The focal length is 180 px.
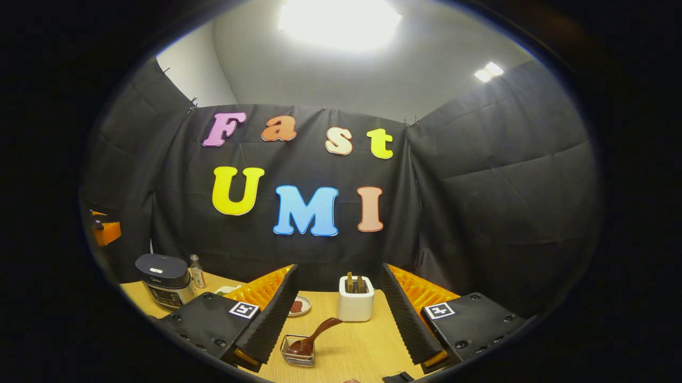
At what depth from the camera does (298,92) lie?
2281 millimetres

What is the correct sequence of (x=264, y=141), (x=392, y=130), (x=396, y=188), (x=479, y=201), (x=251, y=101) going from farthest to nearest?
(x=251, y=101) → (x=392, y=130) → (x=396, y=188) → (x=264, y=141) → (x=479, y=201)

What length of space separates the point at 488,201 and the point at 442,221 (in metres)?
0.320

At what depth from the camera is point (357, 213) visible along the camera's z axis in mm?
1022

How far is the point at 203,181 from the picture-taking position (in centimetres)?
79.5

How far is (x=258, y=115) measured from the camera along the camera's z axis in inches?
40.25

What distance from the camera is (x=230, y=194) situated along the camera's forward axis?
0.845 m

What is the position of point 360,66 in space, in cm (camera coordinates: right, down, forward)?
(24.6, -197.9, 168.7)

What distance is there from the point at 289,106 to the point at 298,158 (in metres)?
0.549

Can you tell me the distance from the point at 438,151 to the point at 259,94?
3036 millimetres

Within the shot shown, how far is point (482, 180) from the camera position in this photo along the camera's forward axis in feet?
1.928

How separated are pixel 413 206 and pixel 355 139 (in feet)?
2.165

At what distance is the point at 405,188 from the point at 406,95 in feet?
6.674

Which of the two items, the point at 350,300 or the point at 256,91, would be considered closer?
the point at 350,300

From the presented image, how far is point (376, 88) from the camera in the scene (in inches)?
80.93

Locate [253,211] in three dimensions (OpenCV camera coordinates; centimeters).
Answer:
(-50.7, 11.3, 86.9)

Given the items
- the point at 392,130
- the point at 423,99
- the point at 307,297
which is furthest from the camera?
the point at 423,99

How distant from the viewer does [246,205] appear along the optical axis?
2.810 feet

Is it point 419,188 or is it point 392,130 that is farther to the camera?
point 392,130

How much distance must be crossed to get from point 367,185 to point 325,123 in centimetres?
59.1

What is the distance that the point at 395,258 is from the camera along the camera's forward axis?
0.998 metres

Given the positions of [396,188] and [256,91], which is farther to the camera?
[256,91]

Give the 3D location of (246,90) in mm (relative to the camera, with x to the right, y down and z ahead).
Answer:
(-1728, -2110, 2130)
